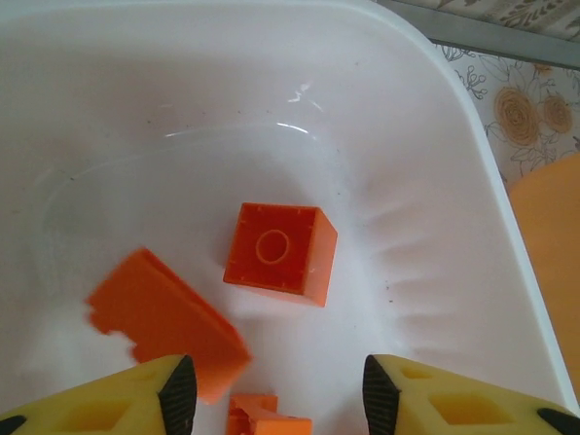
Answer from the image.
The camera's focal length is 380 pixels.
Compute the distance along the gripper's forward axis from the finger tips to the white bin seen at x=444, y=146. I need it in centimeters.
7.7 centimeters.
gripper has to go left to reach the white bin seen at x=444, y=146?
No.
